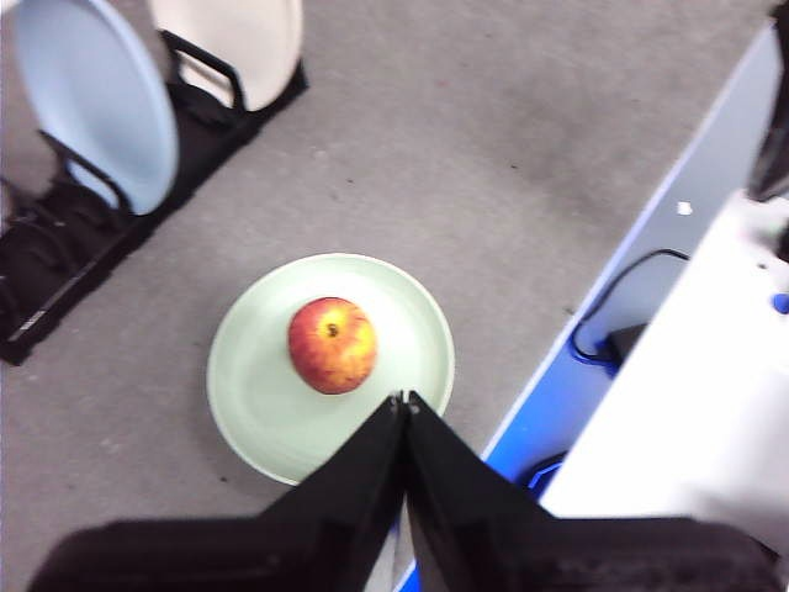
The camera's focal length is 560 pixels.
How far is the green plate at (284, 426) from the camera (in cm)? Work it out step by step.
Real span ≈ 20.2 cm
Edge pixels: (212, 411), (436, 303)
Apparent span = √((436 − 212)² + (411 − 303)²) = 249 px
Distance = focal length × real span / apparent span = 560 × 20.2 / 249 = 45.4 cm
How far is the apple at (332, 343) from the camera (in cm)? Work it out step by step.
Real span ≈ 7.4 cm
Edge pixels: (332, 297), (332, 394)
Apparent span = 394 − 297 = 97 px
Distance = focal length × real span / apparent span = 560 × 7.4 / 97 = 42.7 cm
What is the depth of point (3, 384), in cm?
49.3
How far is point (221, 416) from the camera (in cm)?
44.5
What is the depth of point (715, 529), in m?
0.056
